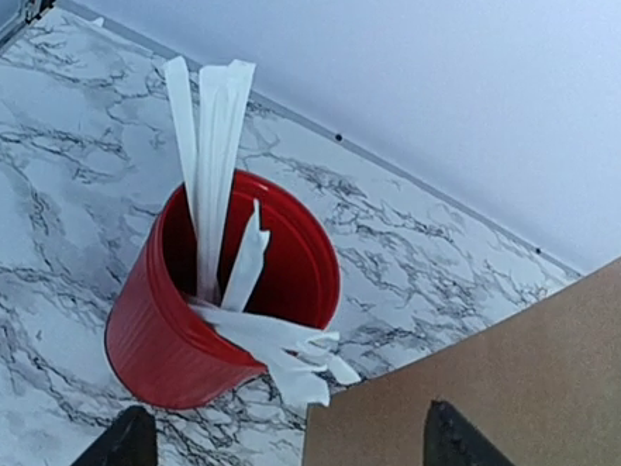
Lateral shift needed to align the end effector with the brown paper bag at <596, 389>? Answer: Right: 136 millimeters
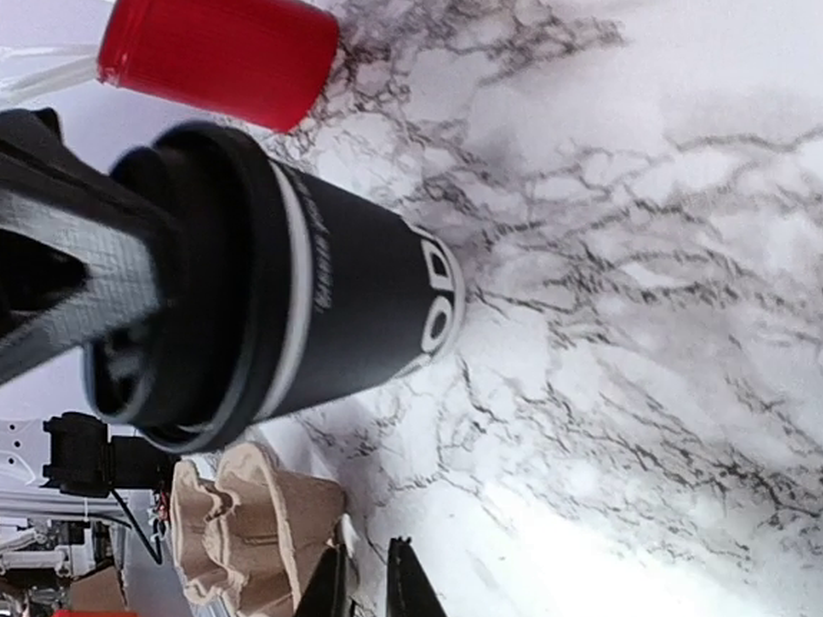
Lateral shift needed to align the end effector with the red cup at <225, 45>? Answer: Left: 88 millimeters
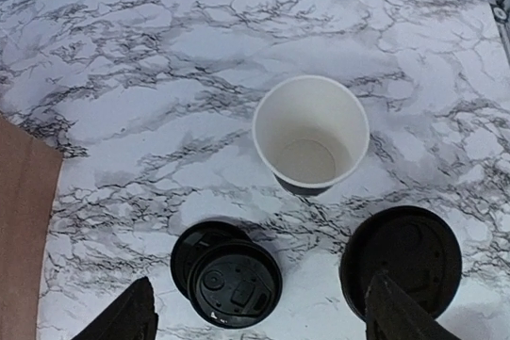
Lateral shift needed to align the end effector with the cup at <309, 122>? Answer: Right: 50 millimeters
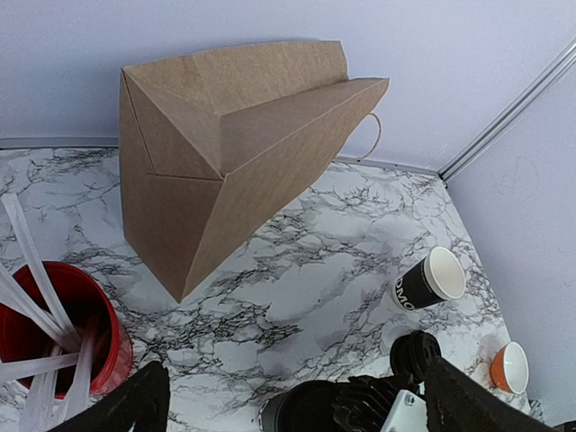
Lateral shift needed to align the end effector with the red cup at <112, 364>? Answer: Left: 131 millimeters
